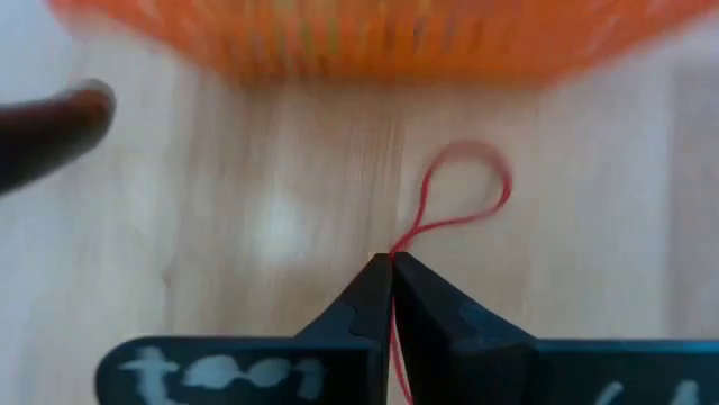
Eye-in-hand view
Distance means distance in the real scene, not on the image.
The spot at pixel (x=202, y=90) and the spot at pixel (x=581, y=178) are 136 millimetres apart.
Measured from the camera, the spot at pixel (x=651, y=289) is 115 millimetres away.
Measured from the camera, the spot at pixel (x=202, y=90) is 133 millimetres away.
